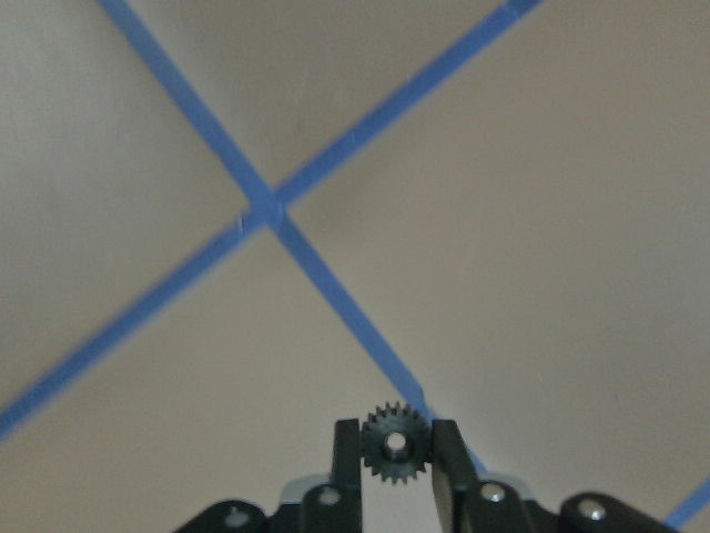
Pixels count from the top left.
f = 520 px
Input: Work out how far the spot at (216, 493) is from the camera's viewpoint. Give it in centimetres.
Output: I'd estimate 23.5 centimetres.
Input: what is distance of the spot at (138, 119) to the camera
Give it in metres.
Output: About 0.221 metres.
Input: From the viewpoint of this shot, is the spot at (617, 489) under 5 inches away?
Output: No.
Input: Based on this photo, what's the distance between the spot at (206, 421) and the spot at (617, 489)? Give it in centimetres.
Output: About 20.2 centimetres, straight-line.
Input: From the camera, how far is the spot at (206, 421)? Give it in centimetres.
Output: Around 23.2 centimetres.
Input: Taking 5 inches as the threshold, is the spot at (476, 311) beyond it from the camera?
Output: Yes.
